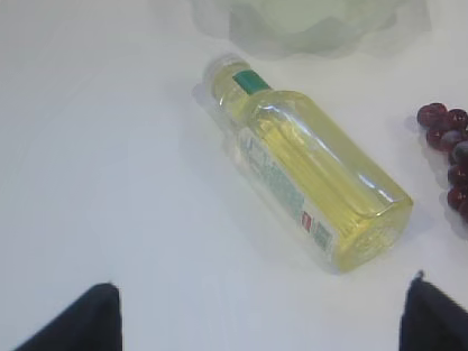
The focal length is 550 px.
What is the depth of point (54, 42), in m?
0.56
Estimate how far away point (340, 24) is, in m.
0.52
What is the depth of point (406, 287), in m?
0.39
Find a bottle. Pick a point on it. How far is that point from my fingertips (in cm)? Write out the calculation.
Where the fingertips would meet: pixel (260, 319), depth ≈ 12.0 cm
Bottle: pixel (346, 204), depth ≈ 35.8 cm
Ahead = object depth - fingertip depth = 35.8 - 12.0 = 23.8 cm
Right of the fingertips ≈ 6.0 cm
Down from the fingertips ≈ -1.2 cm
Total distance = √(ahead² + right² + down²) = √(23.8² + 6.0² + (-1.2)²) = 24.6 cm
